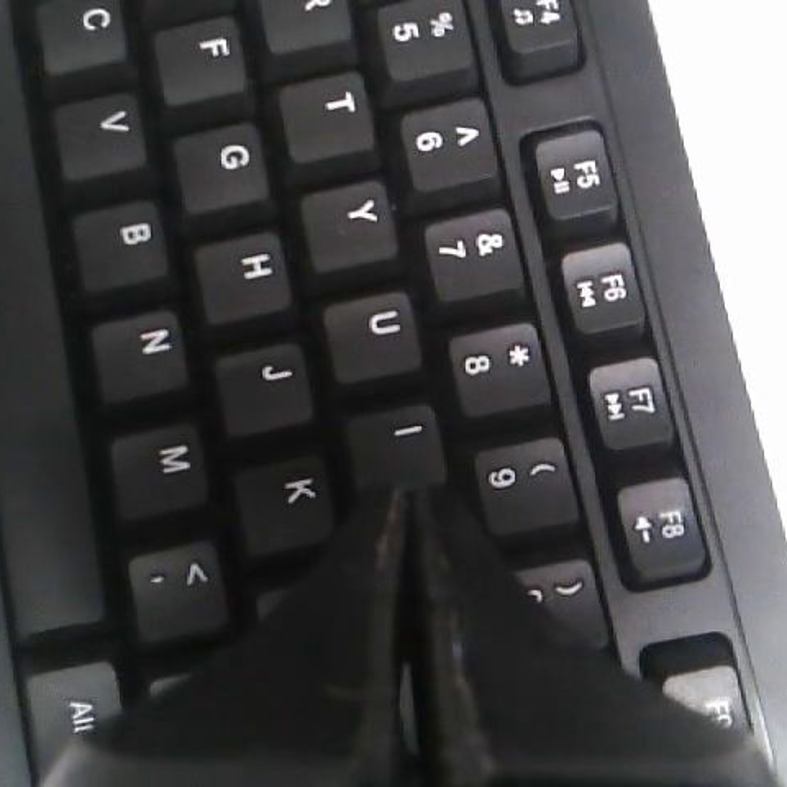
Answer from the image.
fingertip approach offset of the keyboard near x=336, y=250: 1.3 inches
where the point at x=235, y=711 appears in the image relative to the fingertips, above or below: Below
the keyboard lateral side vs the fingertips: Left
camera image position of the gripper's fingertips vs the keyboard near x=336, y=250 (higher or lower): Lower
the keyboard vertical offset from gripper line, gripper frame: 1.7 inches up
